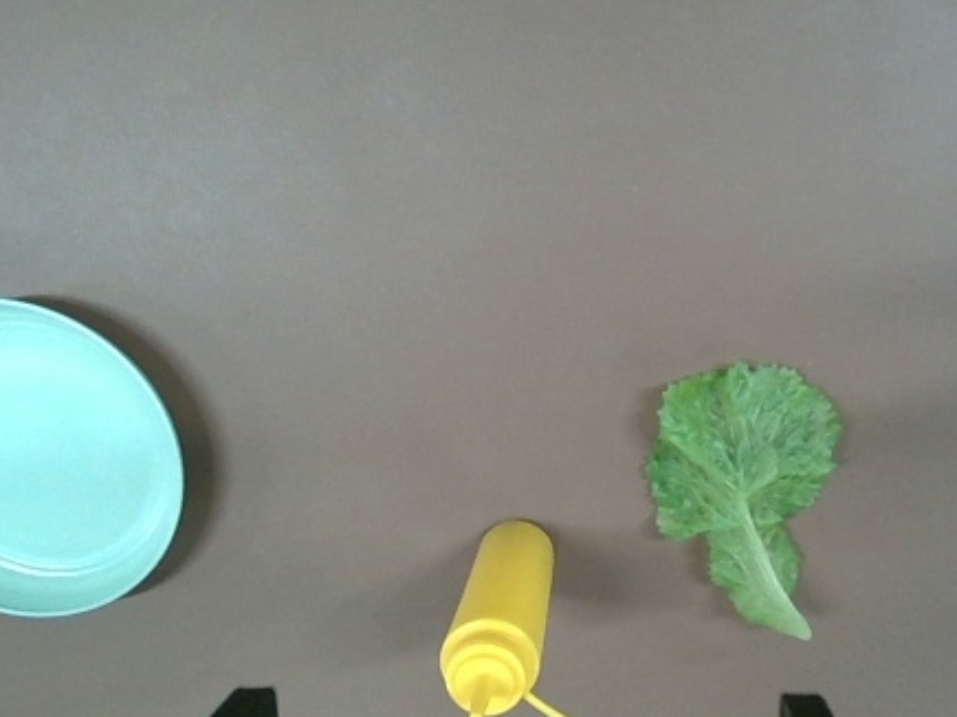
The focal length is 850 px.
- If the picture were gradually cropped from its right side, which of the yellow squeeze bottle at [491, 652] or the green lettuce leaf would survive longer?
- the yellow squeeze bottle
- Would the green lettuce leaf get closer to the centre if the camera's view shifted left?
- no
